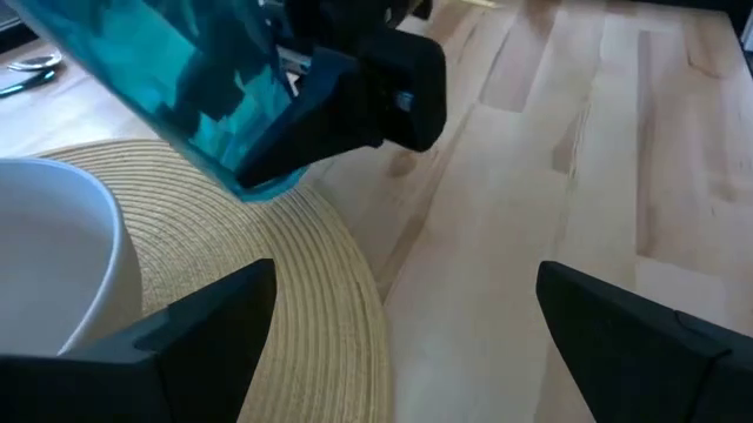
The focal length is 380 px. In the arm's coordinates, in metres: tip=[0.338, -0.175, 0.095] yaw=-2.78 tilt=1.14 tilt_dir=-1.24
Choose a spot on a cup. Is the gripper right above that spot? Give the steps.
Cup: at (188, 81)
Going straight down, the gripper lands at: (389, 399)
Error right in the picture ≈ -0.093 m
Error up in the picture ≈ 0.093 m
Picture right, in the arm's axes = (cos(yaw), sin(yaw)) = (cos(-2.78), sin(-2.78)) = (-0.935, -0.354)
Picture up, in the arm's axes = (-sin(yaw), cos(yaw)) = (0.354, -0.935)
Move = error right × picture right + error up × picture up = -0.093 × (-0.935, -0.354) + 0.093 × (0.354, -0.935) = (0.120, -0.054) m
Goal = tip + move = (0.338, -0.175) + (0.120, -0.054) = (0.458, -0.229) m
Distance to move = √(0.120² + (-0.054)²) = 0.132 m
Lined up (within 0.02 m)? 0.132 ≥ 0.02, so no
